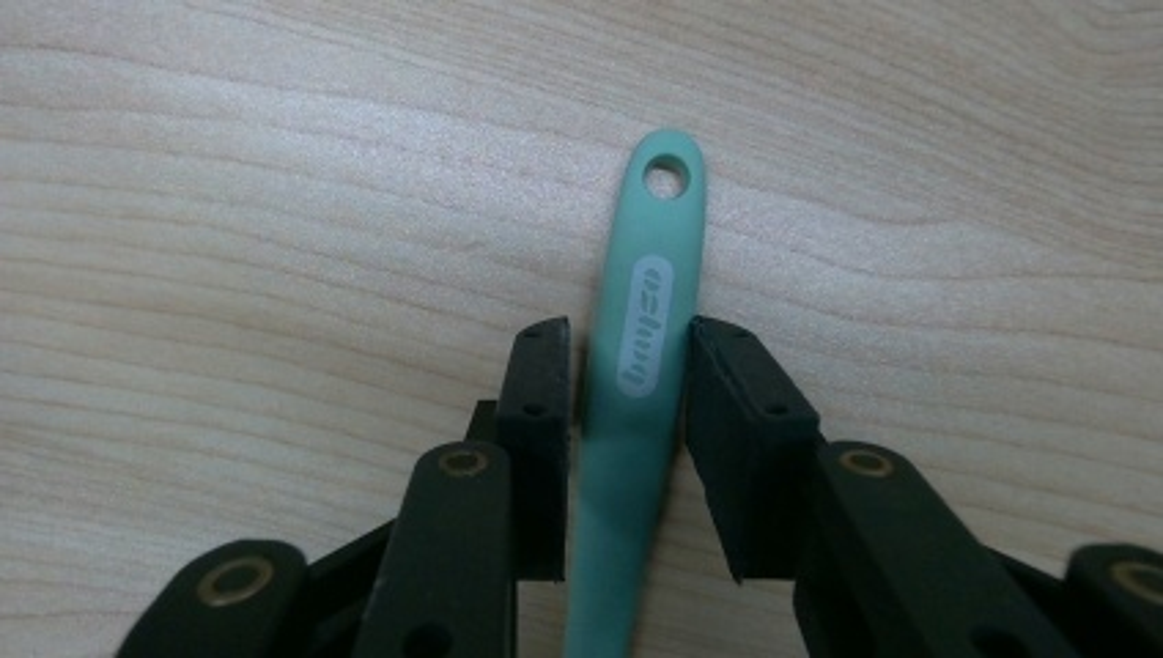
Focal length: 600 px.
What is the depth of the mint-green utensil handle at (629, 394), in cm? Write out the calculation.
Actual size ~ 1.4 cm
Opposite edges: (586, 388), (678, 402)
Size in pixels = sqrt((678 - 586)**2 + (402 - 388)**2) = 93 px
Distance = focal length * actual size / size in pixels = 600 * 1.4 / 93 = 9.0 cm
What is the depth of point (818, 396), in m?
0.112
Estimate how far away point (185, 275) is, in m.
0.112
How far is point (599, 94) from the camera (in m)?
0.109
